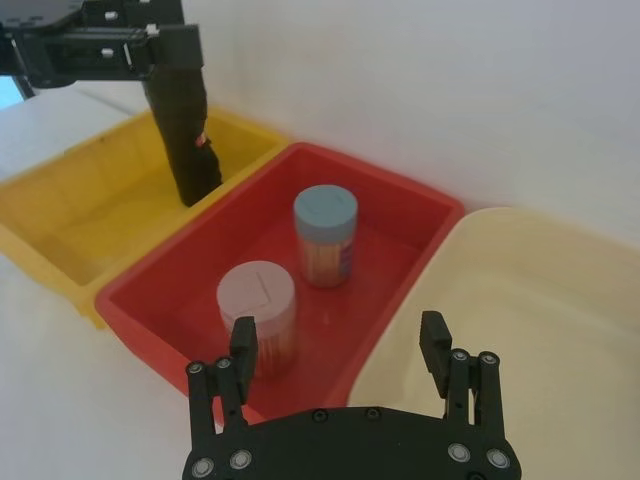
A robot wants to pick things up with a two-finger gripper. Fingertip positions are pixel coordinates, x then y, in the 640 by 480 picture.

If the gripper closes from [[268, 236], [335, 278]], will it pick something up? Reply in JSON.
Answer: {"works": false, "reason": "slips"}

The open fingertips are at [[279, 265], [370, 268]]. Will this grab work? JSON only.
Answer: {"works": false, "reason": "slips"}

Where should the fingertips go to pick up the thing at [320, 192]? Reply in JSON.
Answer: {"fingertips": [[283, 230], [367, 232]]}

